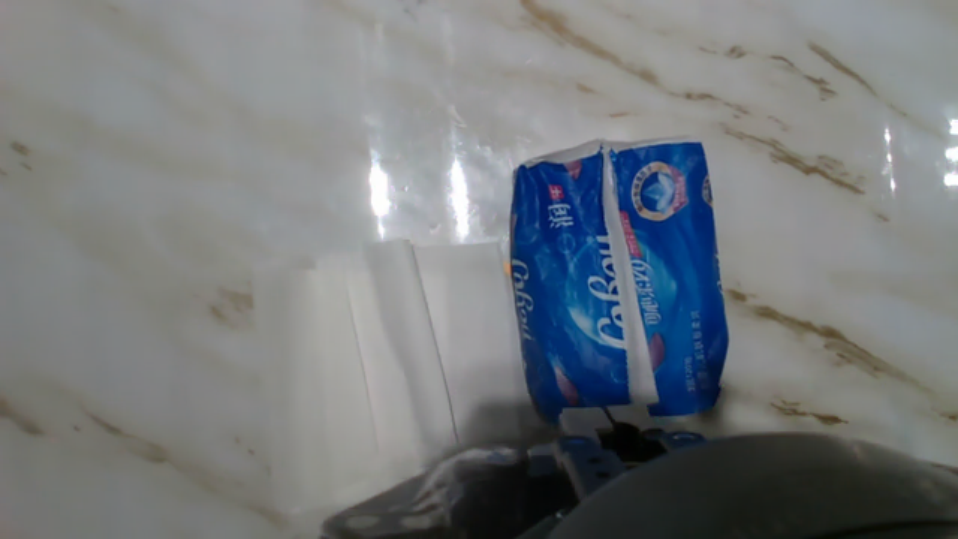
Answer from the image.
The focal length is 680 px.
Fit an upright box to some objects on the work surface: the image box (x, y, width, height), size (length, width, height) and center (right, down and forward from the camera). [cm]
- blue tissue pack: [510, 141, 219, 281], [13.9, 10.6, 4.7], [7.1, 0.6, 36.4] cm

